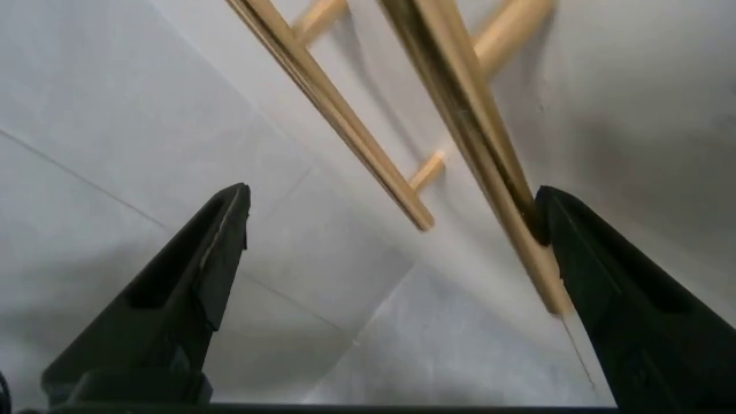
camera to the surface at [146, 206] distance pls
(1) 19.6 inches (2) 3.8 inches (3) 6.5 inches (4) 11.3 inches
1
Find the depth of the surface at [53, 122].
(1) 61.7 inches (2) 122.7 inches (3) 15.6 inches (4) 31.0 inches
3
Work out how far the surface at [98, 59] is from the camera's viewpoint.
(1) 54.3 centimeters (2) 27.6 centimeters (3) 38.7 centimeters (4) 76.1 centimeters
3
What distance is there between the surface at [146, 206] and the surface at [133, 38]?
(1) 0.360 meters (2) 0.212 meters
2
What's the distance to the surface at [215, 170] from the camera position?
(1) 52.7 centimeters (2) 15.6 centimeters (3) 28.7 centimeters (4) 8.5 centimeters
1
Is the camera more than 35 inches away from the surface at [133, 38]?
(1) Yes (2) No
2
